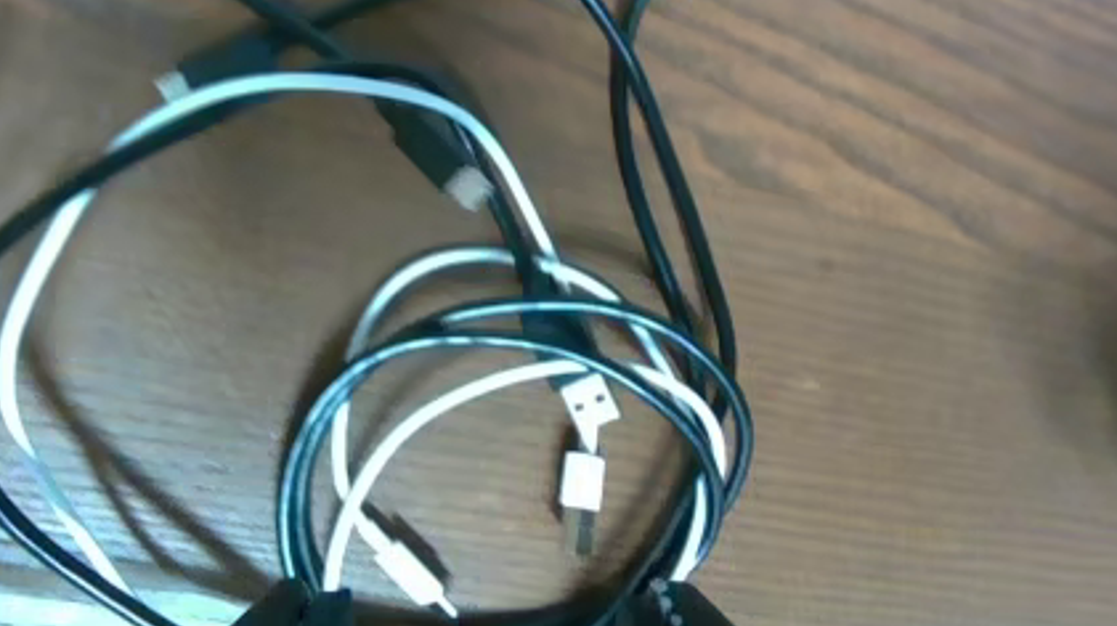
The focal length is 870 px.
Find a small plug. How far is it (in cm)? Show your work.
Position in the image: (582, 462)
Endpoints: (582, 452), (582, 555)
Span in pixels = 555 - 452 = 103 px
Real span ≈ 2.9 cm
Distance from the camera = focal length · real span / span in pixels = 870 · 2.9 / 103 = 24.5 cm
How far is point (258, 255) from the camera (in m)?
0.209
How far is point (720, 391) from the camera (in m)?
0.241
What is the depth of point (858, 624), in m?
0.264
